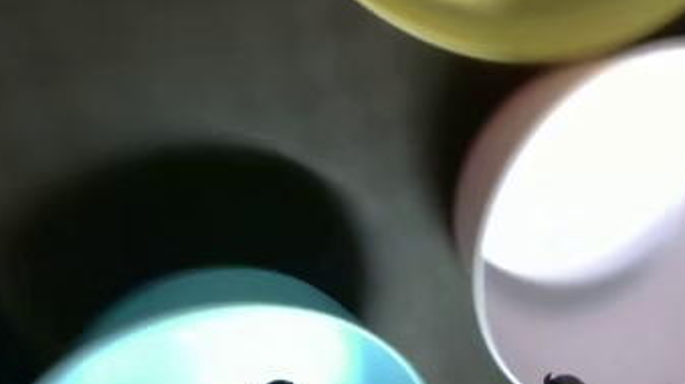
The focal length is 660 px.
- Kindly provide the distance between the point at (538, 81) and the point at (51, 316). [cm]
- Looks like 16.5 centimeters.
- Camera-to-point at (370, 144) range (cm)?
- I'd estimate 21.0 centimeters.
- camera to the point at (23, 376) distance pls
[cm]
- Roughly 21.2 centimeters.
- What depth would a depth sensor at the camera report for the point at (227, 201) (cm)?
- Roughly 20.7 centimeters from the viewpoint.
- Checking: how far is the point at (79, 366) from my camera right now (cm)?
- 16.4 centimeters or so.
